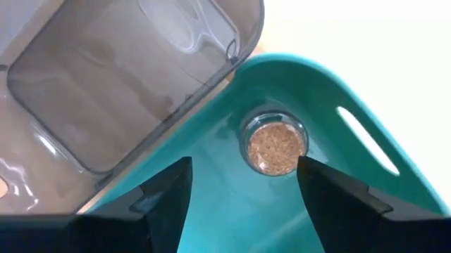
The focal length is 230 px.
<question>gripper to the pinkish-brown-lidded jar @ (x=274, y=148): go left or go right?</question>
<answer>right</answer>
